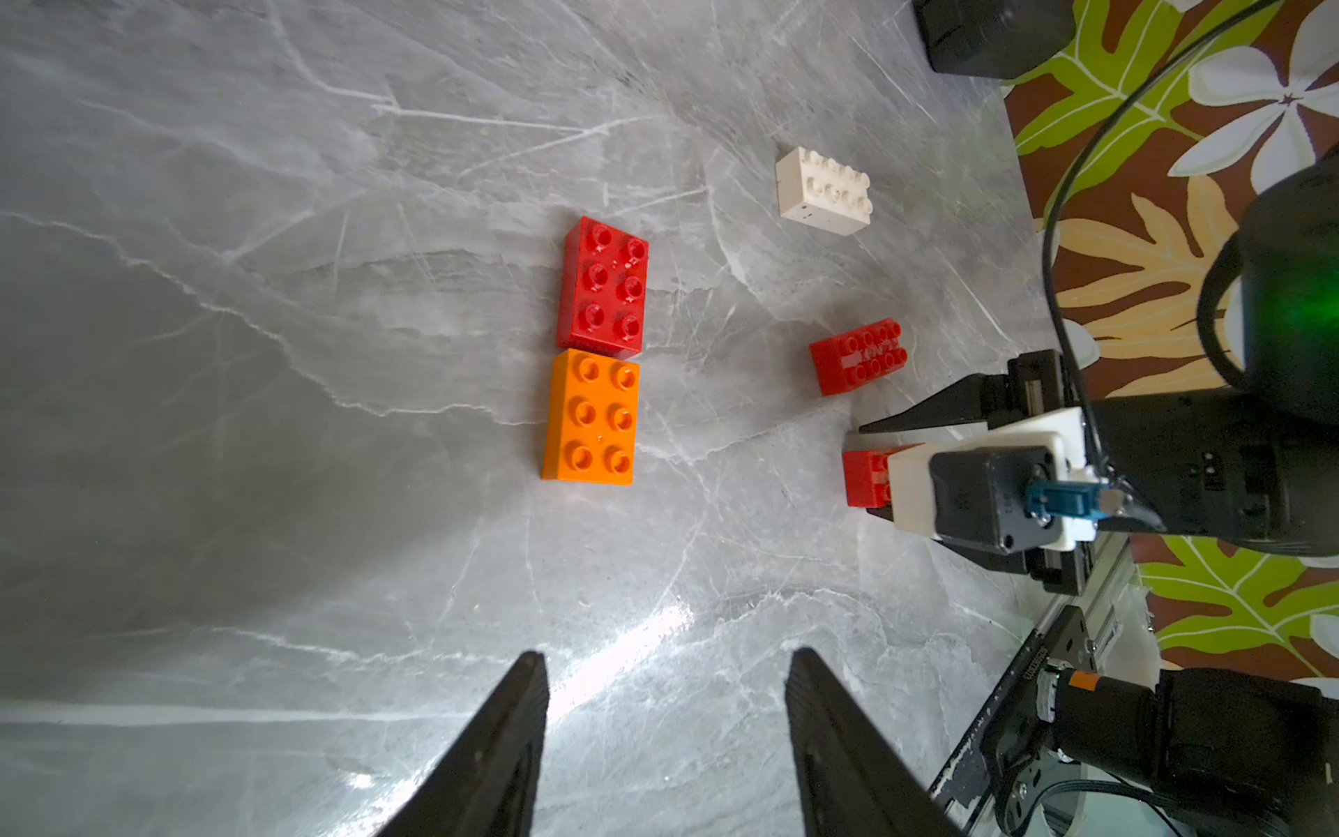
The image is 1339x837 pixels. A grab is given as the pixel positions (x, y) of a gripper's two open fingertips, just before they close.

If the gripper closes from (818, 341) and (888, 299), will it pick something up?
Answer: No

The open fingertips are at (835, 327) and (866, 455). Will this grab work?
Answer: No

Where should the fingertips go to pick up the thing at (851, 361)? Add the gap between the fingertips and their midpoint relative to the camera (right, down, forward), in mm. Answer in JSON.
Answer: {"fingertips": [[842, 314], [865, 398]], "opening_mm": 53, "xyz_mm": [121, -35, 303]}

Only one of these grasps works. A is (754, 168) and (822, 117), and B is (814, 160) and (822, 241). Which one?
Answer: B

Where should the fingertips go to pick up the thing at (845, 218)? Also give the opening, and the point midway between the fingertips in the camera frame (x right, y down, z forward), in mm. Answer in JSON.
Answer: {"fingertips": [[805, 141], [815, 256]], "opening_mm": 72, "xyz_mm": [91, -128, 297]}

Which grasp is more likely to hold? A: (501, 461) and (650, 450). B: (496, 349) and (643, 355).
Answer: A

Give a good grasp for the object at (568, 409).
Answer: [[522, 412], [642, 430]]

